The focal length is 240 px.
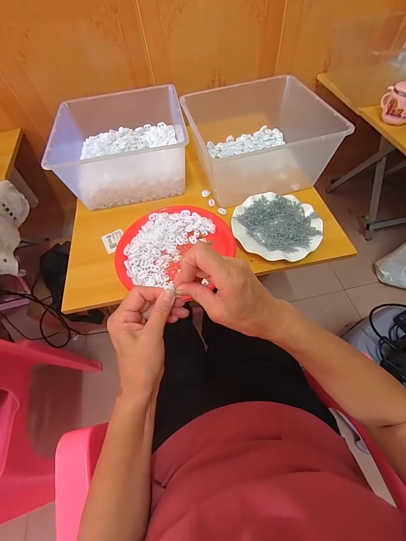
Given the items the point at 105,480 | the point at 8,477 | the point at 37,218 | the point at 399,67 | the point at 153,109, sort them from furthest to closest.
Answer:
the point at 37,218
the point at 399,67
the point at 153,109
the point at 8,477
the point at 105,480

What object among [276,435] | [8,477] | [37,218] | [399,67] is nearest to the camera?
[276,435]

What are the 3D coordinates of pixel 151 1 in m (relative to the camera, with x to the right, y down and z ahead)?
(-0.139, -0.725, 0.640)

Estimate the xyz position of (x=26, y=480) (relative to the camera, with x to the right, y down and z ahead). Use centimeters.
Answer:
(-37.0, 44.2, 50.0)

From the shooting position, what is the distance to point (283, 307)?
0.26 m

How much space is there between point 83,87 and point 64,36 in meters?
0.12

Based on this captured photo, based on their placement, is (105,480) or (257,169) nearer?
(105,480)

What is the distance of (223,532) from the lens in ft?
0.68

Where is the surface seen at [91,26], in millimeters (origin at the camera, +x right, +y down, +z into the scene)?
(-307, -671, 654)

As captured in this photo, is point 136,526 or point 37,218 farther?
point 37,218

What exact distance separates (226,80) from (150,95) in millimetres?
353

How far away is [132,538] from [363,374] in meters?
0.31

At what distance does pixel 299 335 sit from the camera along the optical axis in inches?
10.20

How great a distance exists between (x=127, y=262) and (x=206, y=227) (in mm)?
187

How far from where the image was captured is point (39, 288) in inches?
31.02

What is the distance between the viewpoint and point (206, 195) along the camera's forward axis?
592mm

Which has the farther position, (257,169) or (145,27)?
(145,27)

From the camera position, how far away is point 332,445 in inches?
12.63

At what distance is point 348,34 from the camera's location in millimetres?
785

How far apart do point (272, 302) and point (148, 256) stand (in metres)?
0.32

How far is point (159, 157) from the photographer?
1.666 feet

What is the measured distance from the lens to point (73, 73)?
732 mm

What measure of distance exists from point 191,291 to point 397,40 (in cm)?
117.1
